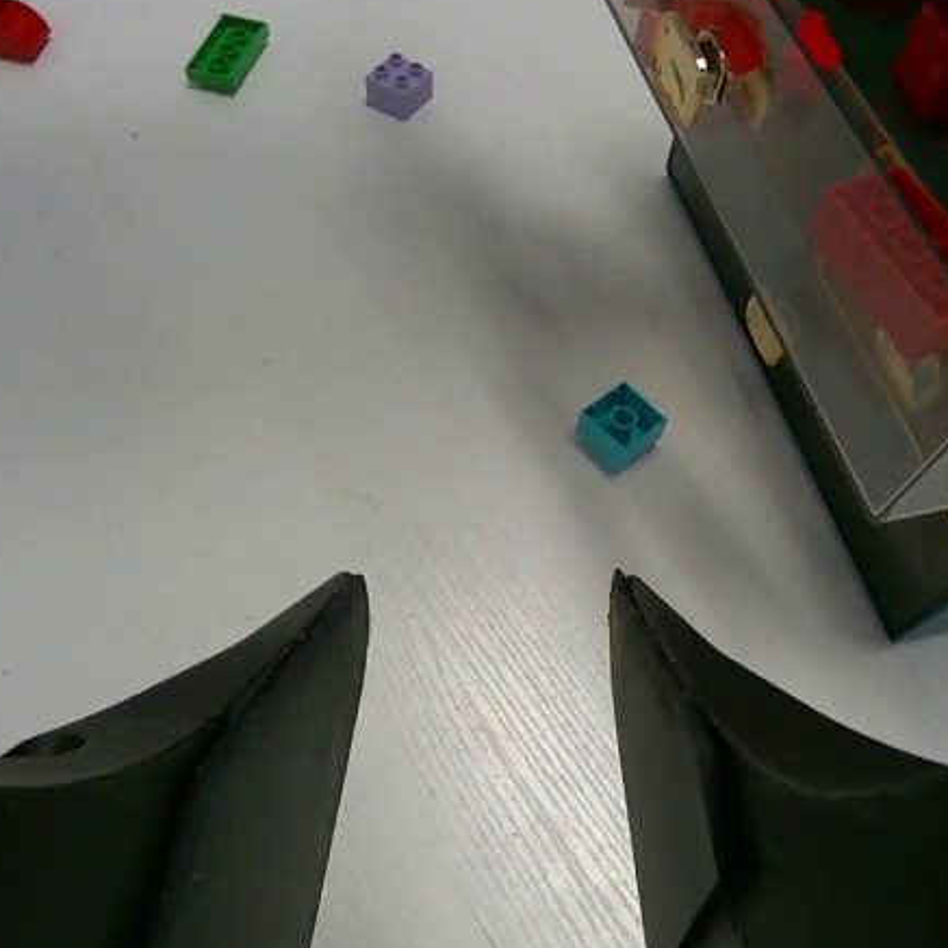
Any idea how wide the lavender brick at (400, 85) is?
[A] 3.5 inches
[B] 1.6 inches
[B] 1.6 inches

